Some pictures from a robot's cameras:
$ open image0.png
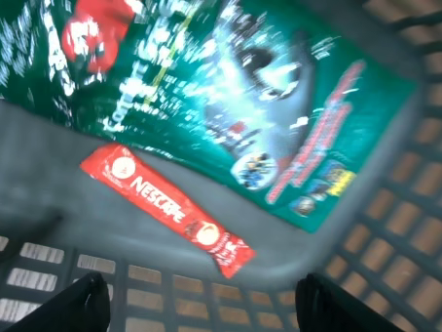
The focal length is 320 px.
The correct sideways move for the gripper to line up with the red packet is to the left.
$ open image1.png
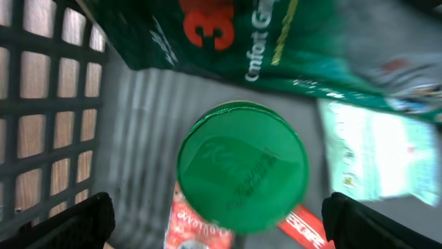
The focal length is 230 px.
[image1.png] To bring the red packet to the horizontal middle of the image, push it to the left.
